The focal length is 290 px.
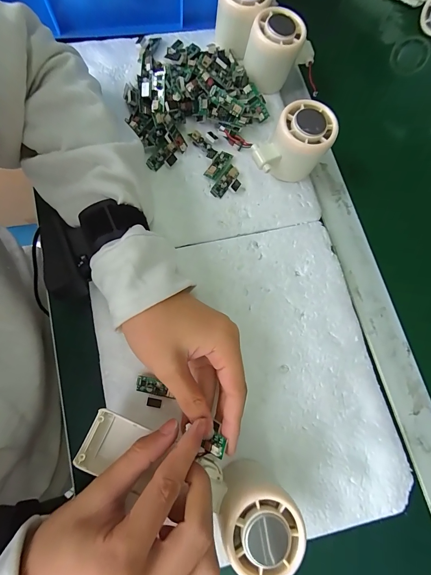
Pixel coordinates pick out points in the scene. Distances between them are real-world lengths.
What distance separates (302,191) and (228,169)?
0.278ft

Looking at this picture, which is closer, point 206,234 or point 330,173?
point 206,234

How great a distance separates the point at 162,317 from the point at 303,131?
8.30 inches

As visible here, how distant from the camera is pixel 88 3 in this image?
0.309 metres

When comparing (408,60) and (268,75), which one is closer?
(268,75)

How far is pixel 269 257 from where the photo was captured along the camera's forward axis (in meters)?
0.295

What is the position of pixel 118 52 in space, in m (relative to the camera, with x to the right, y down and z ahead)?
(-0.116, -0.277, 0.323)

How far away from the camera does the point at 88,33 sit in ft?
1.065

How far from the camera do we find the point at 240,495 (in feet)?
0.666

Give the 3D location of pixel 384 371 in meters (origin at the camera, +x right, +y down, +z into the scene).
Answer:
(0.165, 0.083, 0.299)

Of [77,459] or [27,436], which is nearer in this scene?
[77,459]

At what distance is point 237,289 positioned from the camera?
0.284 m

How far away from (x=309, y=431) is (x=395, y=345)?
0.412 ft

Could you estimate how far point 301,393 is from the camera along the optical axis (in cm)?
27.3

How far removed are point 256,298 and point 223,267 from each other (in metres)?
0.044

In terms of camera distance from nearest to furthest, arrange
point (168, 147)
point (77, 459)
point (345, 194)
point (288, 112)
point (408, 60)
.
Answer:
1. point (77, 459)
2. point (288, 112)
3. point (168, 147)
4. point (345, 194)
5. point (408, 60)

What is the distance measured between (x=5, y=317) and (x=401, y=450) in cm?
37.6

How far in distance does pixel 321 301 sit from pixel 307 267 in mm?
36

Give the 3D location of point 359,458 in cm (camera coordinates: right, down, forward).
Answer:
(12.5, 15.1, 26.7)

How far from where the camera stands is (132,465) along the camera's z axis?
192 mm

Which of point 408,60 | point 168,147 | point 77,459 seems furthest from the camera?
point 408,60

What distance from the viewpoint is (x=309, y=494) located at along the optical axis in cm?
25.5

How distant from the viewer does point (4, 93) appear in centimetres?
18.9
